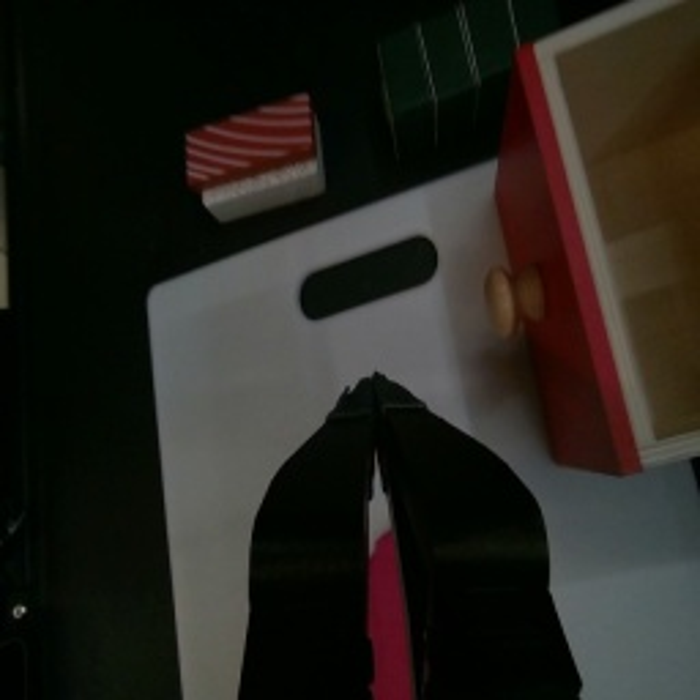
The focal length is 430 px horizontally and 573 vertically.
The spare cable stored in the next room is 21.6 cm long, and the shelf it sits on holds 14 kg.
- What's the as-the-crow-flies distance from the cutting board @ (236, 411) to point (179, 406)? Answer in a sentence.
- In the real scene, the cutting board @ (236, 411) and point (179, 406) are separated by 3.9 centimetres, point to point.
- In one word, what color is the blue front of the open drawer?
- Red
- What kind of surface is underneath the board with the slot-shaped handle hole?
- A dark, black surface
- The cutting board @ (236, 411) — depth? Answer in a sentence.
- The cutting board @ (236, 411) has a depth from the camera of 25.9 centimetres.
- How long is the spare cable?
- 21.6 cm
- I need to know which of point (693, 209) and point (548, 334) is farther from the camera. Answer in a sentence.
- Between point (548, 334) and point (693, 209), the one that lies farther from the camera is point (693, 209).
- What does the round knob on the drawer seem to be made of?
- The knob seems to be made of wood.
